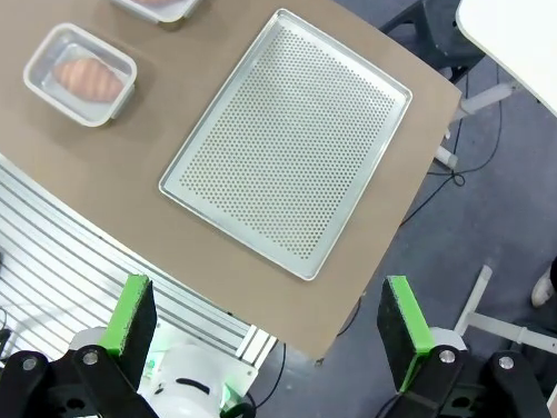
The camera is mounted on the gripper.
**Question:** Before I do anything, I need to know how wide the perforated metal tray is. Measure in centimeters. Roughly is fine.
**Answer:** 31

**Question:** depth from camera for the perforated metal tray
Measure in centimeters. Roughly is fine.
**Answer:** 70

